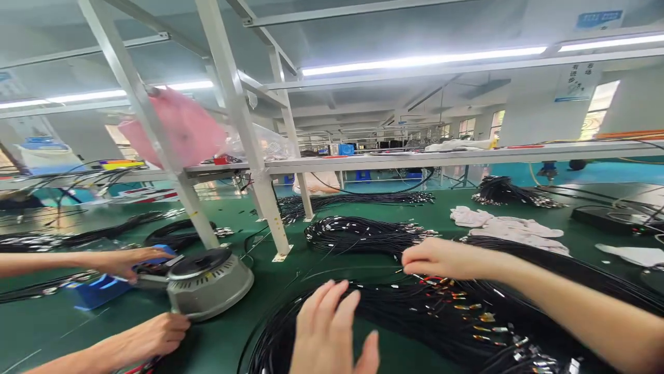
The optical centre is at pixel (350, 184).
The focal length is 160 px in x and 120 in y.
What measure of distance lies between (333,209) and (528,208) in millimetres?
1046

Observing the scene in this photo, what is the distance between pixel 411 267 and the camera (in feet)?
0.77

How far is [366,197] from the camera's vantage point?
3.601 feet

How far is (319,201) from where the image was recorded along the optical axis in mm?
1078

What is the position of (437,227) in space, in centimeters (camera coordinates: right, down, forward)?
(37.3, 24.2, 69.7)

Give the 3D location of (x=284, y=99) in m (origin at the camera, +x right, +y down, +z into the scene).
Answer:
(-0.277, -0.473, 0.680)

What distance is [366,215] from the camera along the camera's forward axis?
0.83 meters

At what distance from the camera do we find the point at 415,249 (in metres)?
0.24

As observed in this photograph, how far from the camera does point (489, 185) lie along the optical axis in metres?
1.05

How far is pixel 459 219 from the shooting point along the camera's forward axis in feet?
2.40

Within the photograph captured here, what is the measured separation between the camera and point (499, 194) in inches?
38.01

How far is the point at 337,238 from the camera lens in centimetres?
58.0

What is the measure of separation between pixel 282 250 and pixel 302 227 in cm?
19.4

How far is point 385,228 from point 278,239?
0.41 m

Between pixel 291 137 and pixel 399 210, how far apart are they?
2.409 ft

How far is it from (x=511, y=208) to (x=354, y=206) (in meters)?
0.84

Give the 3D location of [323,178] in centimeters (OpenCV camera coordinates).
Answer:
(-24.3, -7.7, 147.9)
